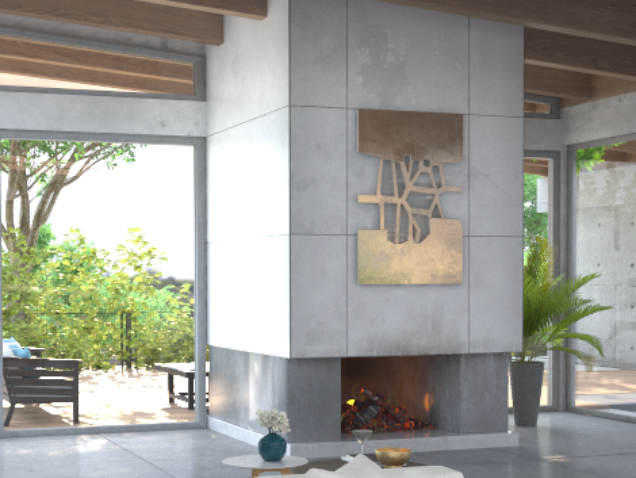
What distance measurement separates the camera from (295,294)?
9.11 metres

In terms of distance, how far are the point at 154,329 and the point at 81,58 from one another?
98.4 inches

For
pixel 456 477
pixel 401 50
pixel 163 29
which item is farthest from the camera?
pixel 163 29

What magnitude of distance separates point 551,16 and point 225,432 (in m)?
4.42

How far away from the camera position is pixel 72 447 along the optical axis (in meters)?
9.66

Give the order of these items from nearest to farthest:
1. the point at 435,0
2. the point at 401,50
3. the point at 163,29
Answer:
the point at 435,0 → the point at 401,50 → the point at 163,29

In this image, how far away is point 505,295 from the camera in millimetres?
9810

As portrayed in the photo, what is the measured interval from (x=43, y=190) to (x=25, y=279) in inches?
31.7

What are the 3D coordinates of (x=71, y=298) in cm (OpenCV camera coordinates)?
(-220, 53, 1058)

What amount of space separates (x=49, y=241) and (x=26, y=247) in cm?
21

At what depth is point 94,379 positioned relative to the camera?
10637mm

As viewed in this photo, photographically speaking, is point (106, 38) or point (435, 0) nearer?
point (435, 0)

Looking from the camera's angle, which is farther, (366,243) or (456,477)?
(366,243)

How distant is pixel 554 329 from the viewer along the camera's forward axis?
1112 cm

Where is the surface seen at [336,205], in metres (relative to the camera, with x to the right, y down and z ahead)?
(0.14, -0.26, 9.26)

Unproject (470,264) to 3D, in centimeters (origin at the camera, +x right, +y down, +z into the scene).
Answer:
(122, 21, 969)

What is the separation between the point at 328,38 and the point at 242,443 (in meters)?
3.37

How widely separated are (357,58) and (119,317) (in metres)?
3.26

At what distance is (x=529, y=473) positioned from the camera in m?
8.43

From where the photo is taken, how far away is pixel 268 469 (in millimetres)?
5292

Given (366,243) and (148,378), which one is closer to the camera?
(366,243)

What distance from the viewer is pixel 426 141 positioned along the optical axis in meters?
9.53

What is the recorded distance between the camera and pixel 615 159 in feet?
38.8
